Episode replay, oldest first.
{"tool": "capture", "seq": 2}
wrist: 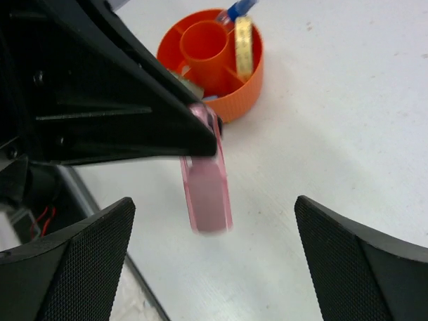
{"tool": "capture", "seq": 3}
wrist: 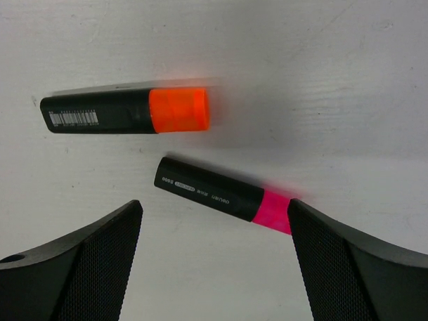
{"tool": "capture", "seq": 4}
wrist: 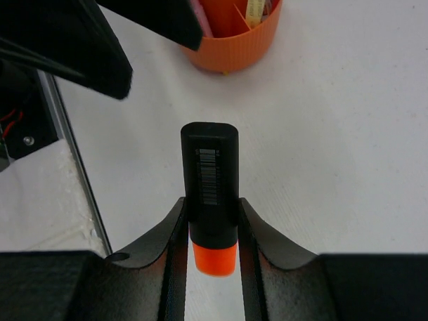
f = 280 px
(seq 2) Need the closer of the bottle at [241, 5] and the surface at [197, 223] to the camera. the surface at [197, 223]
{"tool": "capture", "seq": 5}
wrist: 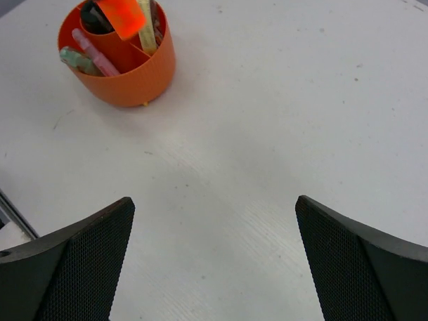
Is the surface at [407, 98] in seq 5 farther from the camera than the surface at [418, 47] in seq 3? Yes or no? yes
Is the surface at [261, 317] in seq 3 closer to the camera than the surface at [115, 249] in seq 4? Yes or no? yes
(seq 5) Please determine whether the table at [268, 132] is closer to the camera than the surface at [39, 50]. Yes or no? yes
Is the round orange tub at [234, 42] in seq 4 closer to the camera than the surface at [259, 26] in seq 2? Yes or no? yes
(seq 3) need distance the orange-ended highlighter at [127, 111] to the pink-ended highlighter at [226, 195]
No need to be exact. 0.08 metres
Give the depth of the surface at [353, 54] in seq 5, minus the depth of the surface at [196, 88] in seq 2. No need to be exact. 0.08 metres
